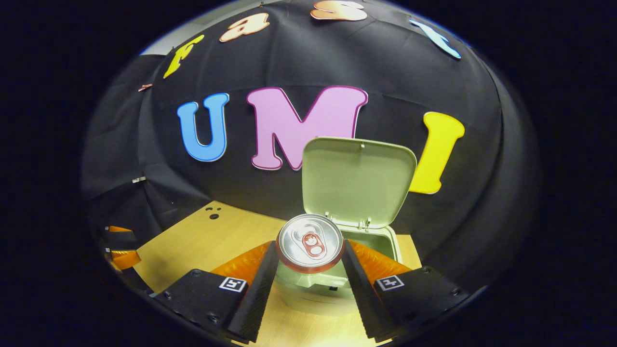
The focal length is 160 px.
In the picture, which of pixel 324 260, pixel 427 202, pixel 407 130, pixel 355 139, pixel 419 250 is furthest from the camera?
pixel 419 250

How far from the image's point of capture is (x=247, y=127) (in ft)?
1.478

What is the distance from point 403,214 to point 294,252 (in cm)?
54.1

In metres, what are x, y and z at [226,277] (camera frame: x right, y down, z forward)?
(-0.047, 0.064, 0.062)

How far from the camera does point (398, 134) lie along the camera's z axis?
1.176 ft

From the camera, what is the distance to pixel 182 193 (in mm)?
702

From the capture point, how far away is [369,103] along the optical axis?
13.37 inches

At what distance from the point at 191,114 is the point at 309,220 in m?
0.637

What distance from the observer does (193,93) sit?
382 millimetres

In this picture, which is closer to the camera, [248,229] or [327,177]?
[327,177]

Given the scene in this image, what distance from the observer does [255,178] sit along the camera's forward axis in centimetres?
56.4

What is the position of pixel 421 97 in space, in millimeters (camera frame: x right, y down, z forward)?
(309, -258, 283)

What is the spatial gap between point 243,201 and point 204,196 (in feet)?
1.025

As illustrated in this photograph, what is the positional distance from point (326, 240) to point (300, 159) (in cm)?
37.6

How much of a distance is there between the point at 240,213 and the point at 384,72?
2.931 feet

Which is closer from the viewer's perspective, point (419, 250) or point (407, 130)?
point (407, 130)

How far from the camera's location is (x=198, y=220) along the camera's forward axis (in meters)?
0.628

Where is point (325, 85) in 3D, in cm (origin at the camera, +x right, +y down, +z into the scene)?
(4.5, -28.6, 34.2)

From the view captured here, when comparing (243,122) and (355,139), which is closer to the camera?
(355,139)

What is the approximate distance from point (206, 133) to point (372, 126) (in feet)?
1.874

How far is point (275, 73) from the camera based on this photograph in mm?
346

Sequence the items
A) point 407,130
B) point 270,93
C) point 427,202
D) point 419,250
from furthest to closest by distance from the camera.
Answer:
point 419,250
point 427,202
point 270,93
point 407,130

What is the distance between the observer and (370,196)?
10.31 inches
